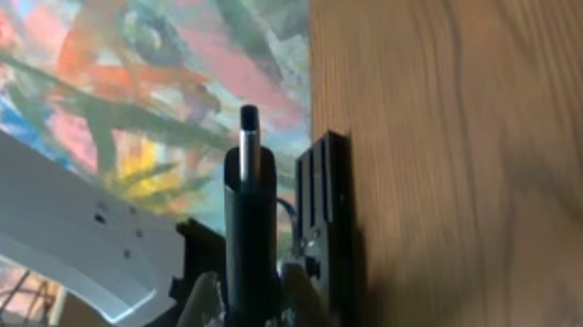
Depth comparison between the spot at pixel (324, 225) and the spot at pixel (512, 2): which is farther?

I think the spot at pixel (324, 225).

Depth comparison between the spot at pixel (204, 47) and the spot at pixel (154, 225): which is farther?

I think the spot at pixel (204, 47).

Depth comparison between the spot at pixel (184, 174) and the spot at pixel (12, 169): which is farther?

I think the spot at pixel (184, 174).

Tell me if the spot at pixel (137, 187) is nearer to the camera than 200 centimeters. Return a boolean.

True

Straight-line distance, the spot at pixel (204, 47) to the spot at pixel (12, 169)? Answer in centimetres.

Estimated: 70.3 centimeters.

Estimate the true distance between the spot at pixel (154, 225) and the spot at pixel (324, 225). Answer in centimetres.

Close to 18.1 centimeters.

